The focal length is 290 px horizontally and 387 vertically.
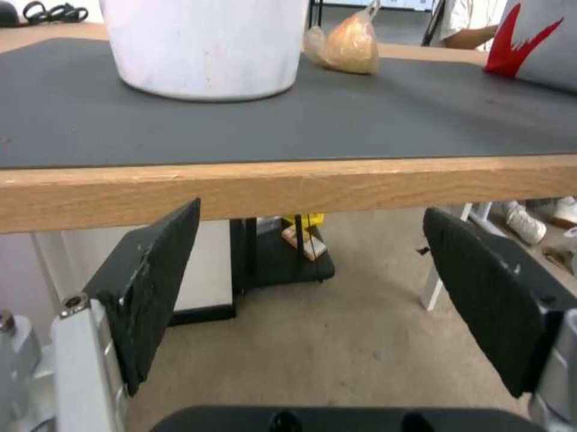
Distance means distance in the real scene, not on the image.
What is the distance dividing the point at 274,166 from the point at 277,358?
3.051 ft

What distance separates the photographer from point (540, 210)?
6.225ft

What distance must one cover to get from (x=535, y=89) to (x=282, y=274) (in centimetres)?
97.6

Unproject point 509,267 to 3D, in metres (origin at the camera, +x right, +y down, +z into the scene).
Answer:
(0.064, 0.011, 0.084)

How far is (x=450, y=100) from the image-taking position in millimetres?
348

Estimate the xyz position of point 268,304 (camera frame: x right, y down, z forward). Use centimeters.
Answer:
(-7.9, 26.9, 120.8)

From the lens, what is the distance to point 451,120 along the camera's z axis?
29.4 centimetres

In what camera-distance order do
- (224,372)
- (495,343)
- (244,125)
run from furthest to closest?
(224,372) → (244,125) → (495,343)

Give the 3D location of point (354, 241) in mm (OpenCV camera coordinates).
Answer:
(356, 96, 1565)

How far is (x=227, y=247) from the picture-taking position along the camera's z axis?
104.0 cm

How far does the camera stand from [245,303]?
3.933 ft

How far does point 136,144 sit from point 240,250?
108.9 cm

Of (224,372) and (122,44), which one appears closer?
(122,44)

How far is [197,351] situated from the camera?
40.59 inches

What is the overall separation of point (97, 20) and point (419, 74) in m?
0.701

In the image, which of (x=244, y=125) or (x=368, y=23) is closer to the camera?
(x=244, y=125)

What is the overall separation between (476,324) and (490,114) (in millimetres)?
296

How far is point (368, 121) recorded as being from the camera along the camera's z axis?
0.271 meters

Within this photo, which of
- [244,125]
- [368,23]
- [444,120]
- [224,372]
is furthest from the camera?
[224,372]

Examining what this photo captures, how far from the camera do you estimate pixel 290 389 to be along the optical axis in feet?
3.131

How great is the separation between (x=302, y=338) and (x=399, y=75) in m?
0.841

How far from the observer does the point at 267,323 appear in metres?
1.138

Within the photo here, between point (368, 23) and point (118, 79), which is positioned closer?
point (118, 79)
